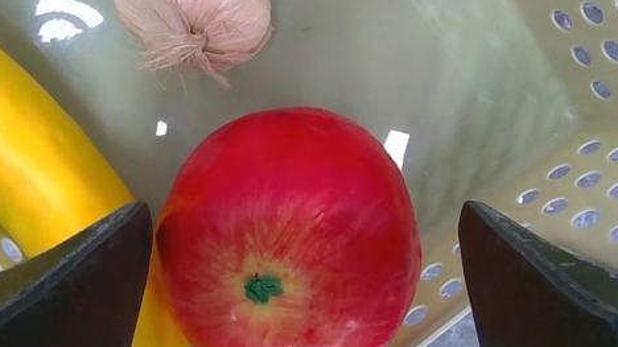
To put the basket @ (588, 93) where the red tomato @ (291, 246) is, should it go right or left in the photo? left
To bring the basket @ (588, 93) over to the red tomato @ (291, 246), does the robot need to move it down or up in the image? down
Relative to the red tomato @ (291, 246), is the basket @ (588, 93) farther from or closer to the camera? farther
